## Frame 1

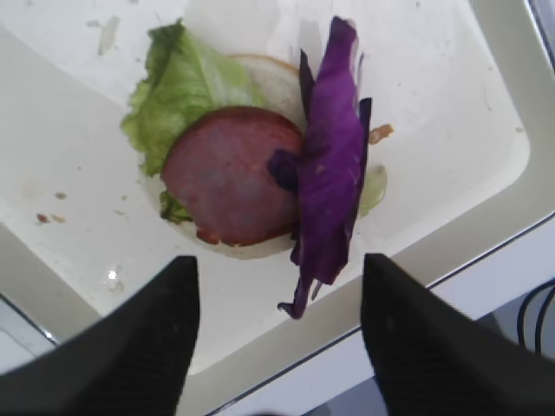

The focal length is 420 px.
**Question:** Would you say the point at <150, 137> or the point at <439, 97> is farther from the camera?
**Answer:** The point at <439, 97>.

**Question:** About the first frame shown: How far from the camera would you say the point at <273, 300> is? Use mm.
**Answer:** 234mm.

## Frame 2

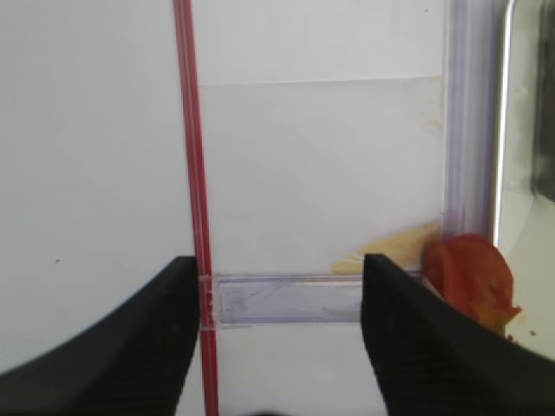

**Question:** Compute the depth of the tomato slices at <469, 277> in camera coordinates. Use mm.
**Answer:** 245mm.

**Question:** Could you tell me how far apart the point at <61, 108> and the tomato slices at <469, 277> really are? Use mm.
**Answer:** 266mm.

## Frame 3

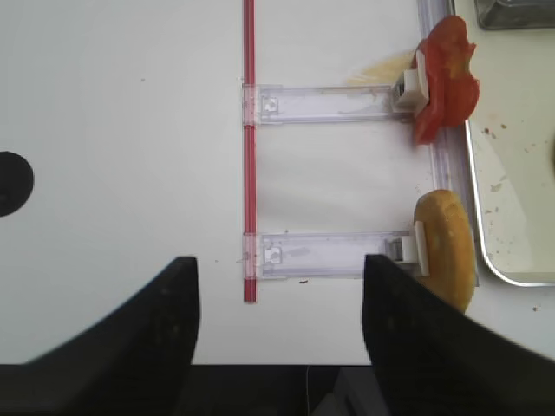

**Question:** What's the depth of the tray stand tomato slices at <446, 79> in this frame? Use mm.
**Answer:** 343mm.

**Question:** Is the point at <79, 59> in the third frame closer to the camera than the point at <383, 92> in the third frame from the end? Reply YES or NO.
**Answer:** NO.

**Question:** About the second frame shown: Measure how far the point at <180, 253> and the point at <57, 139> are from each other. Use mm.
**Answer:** 107mm.

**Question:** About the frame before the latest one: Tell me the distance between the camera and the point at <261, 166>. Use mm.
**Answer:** 274mm.

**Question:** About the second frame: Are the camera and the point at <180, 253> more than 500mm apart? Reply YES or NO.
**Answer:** NO.

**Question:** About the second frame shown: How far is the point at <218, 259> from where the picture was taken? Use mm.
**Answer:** 288mm.

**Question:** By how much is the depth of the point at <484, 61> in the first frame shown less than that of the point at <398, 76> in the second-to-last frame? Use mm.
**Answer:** 68mm.

